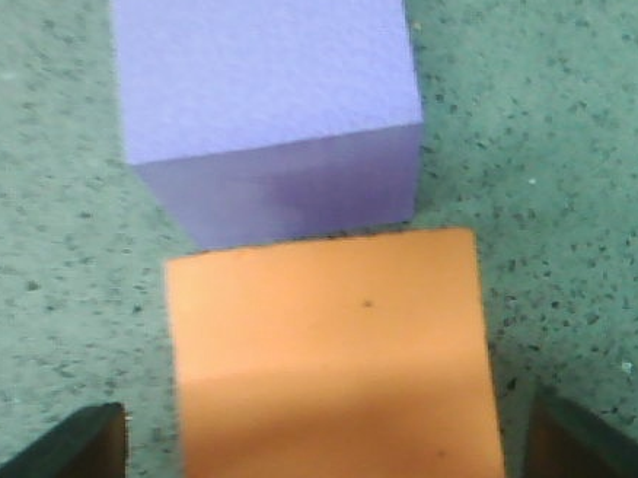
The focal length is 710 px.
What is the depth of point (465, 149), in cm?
20.1
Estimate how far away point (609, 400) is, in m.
0.18
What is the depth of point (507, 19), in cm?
20.9
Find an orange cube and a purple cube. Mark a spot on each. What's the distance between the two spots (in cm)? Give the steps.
Orange cube: at (343, 453), depth: about 12.6 cm
Purple cube: at (271, 114), depth: about 14.3 cm
Offset across the image: about 6.5 cm
Depth offset = 14.3 - 12.6 = 1.7 cm
Distance = sqrt(offset across the image^2 + depth offset^2) = sqrt(6.5^2 + 1.7^2) = 6.7 cm
